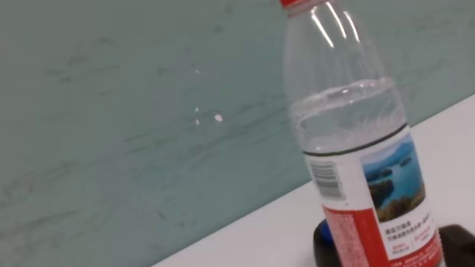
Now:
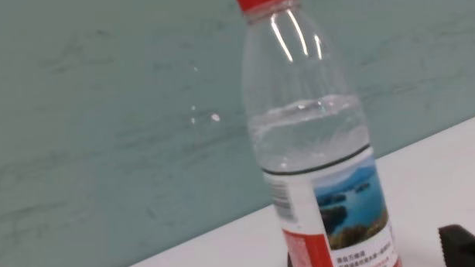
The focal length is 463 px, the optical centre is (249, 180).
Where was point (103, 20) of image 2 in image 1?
[106, 28]
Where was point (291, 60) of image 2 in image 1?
[333, 48]
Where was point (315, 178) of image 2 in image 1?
[363, 155]
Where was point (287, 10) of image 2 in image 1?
[326, 2]
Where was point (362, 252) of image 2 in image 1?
[408, 222]
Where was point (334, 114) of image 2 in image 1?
[378, 94]
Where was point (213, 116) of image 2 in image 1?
[216, 117]
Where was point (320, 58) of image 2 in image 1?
[359, 45]
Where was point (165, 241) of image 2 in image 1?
[178, 242]
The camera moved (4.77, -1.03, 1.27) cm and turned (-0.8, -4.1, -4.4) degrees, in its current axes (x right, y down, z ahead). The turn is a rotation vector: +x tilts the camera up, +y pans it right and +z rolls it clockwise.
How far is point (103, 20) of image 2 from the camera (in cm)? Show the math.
In image 1: (106, 28)
Lens distortion: small
Corrected for the turn = (106, 28) rotated by (0.8, 4.1, 4.4) degrees = (153, 15)
Parallax in x = 153 - 103 = 50 px
Pixels from centre = 153 - 249 = -96 px
Depth = (focal length · move right - pixels from centre · move ahead) / parallax = (463 · 4.77 - (-96) · 1.27) / 50 = (2208.51 - (-121.92)) / 50 = 2330.43 / 50 = 46.6 cm
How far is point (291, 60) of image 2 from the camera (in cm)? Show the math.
In image 1: (333, 48)
Lens distortion: small
Corrected for the turn = (333, 48) rotated by (0.8, 4.1, 4.4) degrees = (379, 47)
Parallax in x = 379 - 291 = 88 px
Pixels from centre = 379 - 249 = 130 px
Depth = (focal length · move right - pixels from centre · move ahead) / parallax = (463 · 4.77 - 130 · 1.27) / 88 = (2208.51 - 165.1) / 88 = 2043.41 / 88 = 23.2 cm
